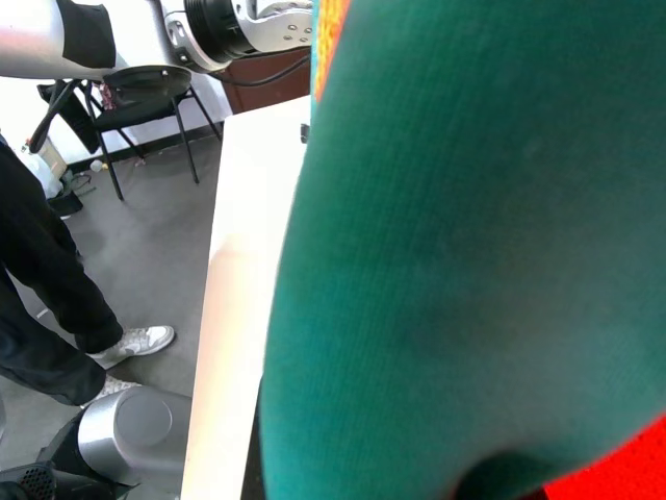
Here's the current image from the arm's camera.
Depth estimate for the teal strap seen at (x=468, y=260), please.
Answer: I'd estimate 2.0 inches.
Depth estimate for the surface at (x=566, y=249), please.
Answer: I'd estimate 2.0 inches.
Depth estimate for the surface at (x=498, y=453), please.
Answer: I'd estimate 2.4 inches.
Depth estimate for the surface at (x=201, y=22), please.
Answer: I'd estimate 12.0 inches.
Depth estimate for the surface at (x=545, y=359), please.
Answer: I'd estimate 2.2 inches.
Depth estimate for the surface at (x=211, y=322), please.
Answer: I'd estimate 15.1 inches.
